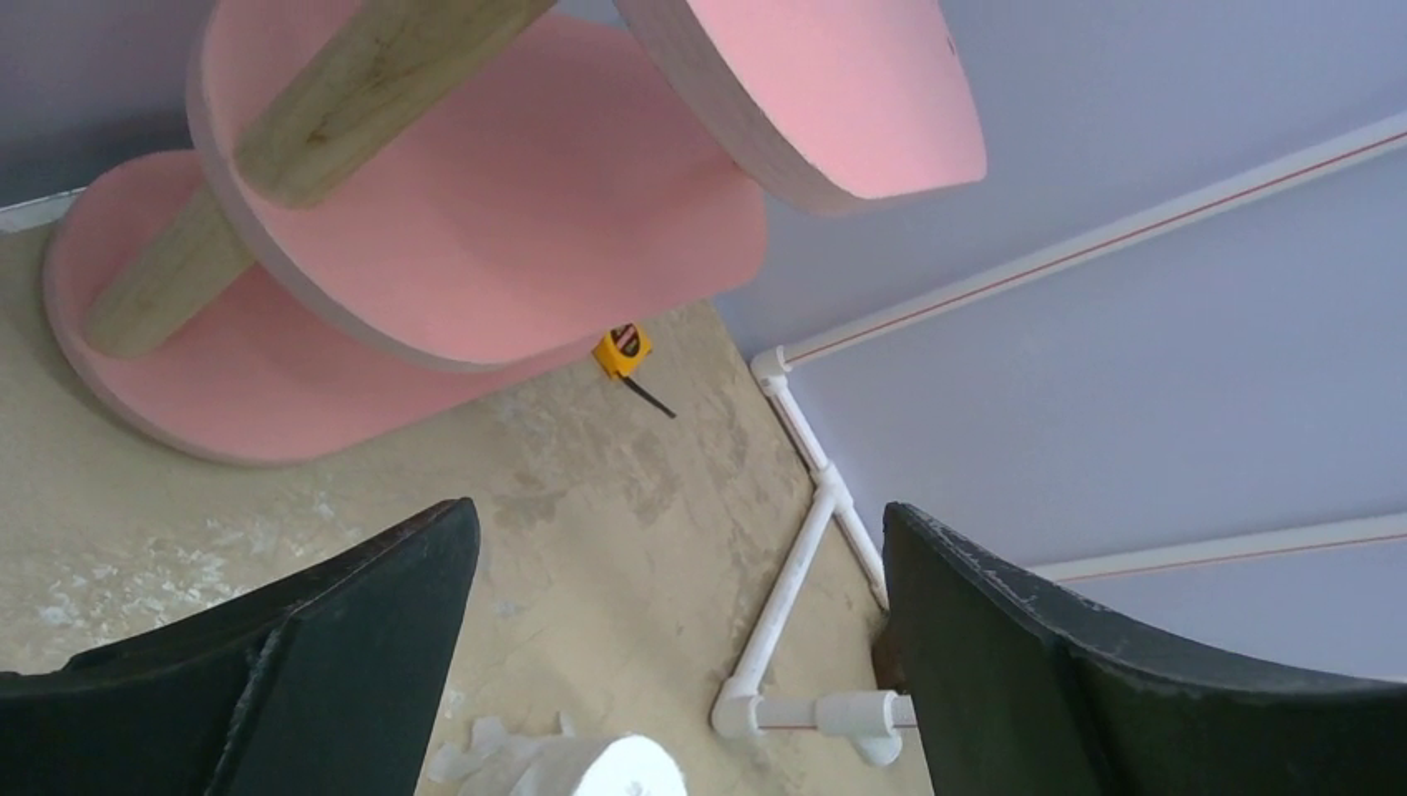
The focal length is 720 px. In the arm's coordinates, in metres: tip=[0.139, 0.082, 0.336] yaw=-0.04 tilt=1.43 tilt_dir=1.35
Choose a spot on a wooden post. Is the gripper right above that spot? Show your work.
Wooden post: at (412, 45)
Spot straight below the gripper: (122, 665)
Offset right in the image ≈ -0.062 m (as if seen from straight overhead; perspective puts the point's pixel right of the landing spot)
Offset up in the image ≈ 0.124 m
Image right, in the arm's axes = (cos(yaw), sin(yaw)) = (cos(-0.04), sin(-0.04)) = (0.999, -0.040)
Image up, in the arm's axes = (-sin(yaw), cos(yaw)) = (0.040, 0.999)
Move = offset right × image right + offset up × image up = -0.062 × (0.999, -0.040) + 0.124 × (0.040, 0.999) = (-0.057, 0.126) m
Target = tip + move = (0.139, 0.082) + (-0.057, 0.126) = (0.082, 0.208) m
Distance to move = √((-0.057)² + 0.126²) = 0.138 m
Lined up (within 0.02 m)? 0.138 ≥ 0.02, so no
